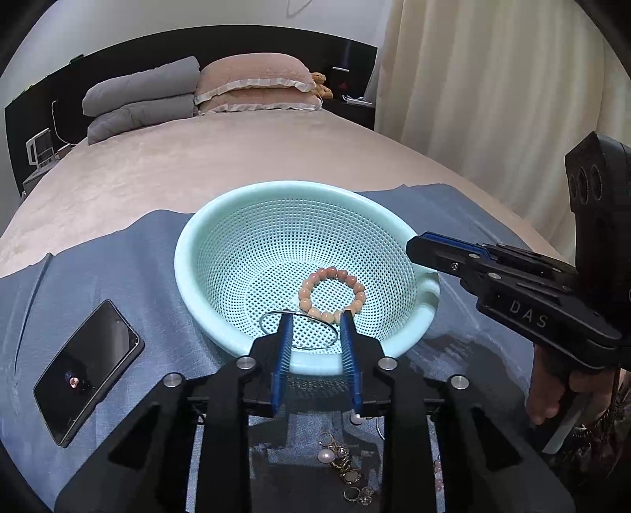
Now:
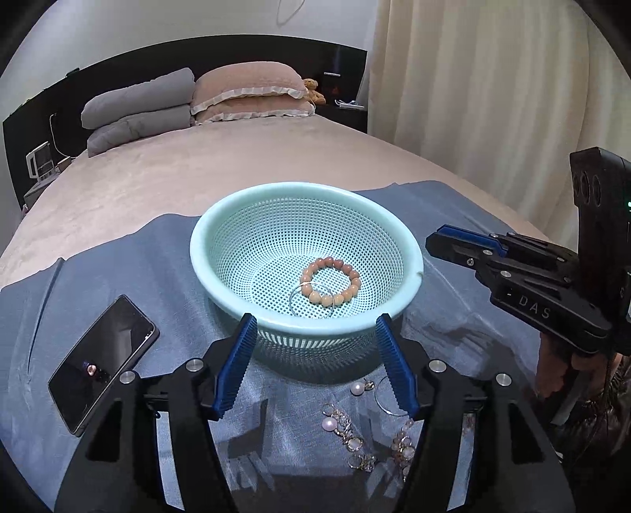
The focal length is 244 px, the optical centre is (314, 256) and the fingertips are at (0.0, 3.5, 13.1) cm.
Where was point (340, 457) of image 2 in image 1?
[336, 490]
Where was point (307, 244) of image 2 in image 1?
[308, 250]
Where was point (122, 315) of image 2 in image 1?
[107, 322]
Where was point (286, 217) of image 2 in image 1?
[287, 219]
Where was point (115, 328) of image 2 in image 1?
[100, 335]
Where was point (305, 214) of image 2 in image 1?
[307, 217]
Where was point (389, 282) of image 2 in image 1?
[398, 297]
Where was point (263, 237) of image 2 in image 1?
[260, 241]
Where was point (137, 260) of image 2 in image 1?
[125, 260]
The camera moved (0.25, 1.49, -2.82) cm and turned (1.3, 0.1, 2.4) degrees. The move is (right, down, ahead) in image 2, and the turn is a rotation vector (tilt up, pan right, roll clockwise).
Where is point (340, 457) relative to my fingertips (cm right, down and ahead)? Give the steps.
Same point in image 1: (336, 490)
Lens distortion: too large to triangulate
Depth by eye ≈ 13.7 cm
Right of the camera ≈ 1.9 cm
Down from the camera ≈ 15.2 cm
From the fingertips = (right, down, depth) - fingertips = (1.9, 15.2, 13.7) - (0.0, 3.5, 13.1) = (1.9, 11.7, 0.6) cm
Between the fingers? no
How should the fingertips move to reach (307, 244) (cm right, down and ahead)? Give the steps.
Same point in image 1: (308, 250)
Lens distortion: small
Without the rotation = (308, 250) rotated by (-1.3, -0.1, -2.4) degrees = (307, 256)
Parallax in y = 256 - 244 = 12 px
Pixels from centre = 256 - 256 = 0 px
Depth = (focal length * move down - pixels from centre * move ahead) / parallax = (244 * 1.49 - 0 * (-2.82)) / 12 = (363.56 - 0) / 12 = 363.56 / 12 = 30.3 cm
Right of the camera = (x - centre x) * depth / focal length = (307 - 314) * 30.3 / 244 = -0.9 cm
Down from the camera = (y - centre y) * depth / focal length = (244 - 256) * 30.3 / 244 = -1.5 cm
From the fingertips = (right, down, depth) - fingertips = (-0.9, -1.5, 30.3) - (0.0, 3.5, 13.1) = (-0.9, -5.0, 17.2) cm
Between the fingers? no
